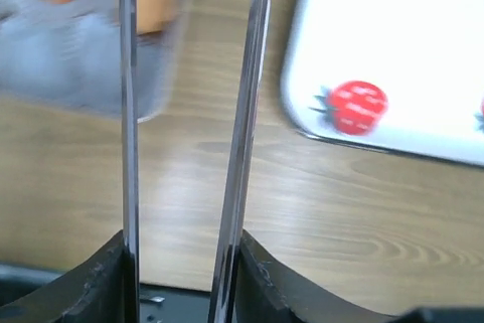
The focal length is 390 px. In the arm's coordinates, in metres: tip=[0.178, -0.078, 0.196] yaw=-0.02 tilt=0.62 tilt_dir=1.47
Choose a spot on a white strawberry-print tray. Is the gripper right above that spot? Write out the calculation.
White strawberry-print tray: pixel (394, 67)
Spot straight below the gripper: (172, 154)
Gap right in the image ≈ 0.183 m
Gap up in the image ≈ 0.069 m
Image right, in the arm's axes = (cos(yaw), sin(yaw)) = (cos(-0.02), sin(-0.02)) = (1.000, -0.020)
Image up, in the arm's axes = (-sin(yaw), cos(yaw)) = (0.020, 1.000)
Move = gap right × image right + gap up × image up = 0.183 × (1.000, -0.020) + 0.069 × (0.020, 1.000) = (0.184, 0.065) m
New position = tip + move = (0.178, -0.078) + (0.184, 0.065) = (0.362, -0.013) m
Length of the move = √(0.184² + 0.065²) = 0.195 m
Lined up (within 0.02 m)? 0.195 ≥ 0.02, so no
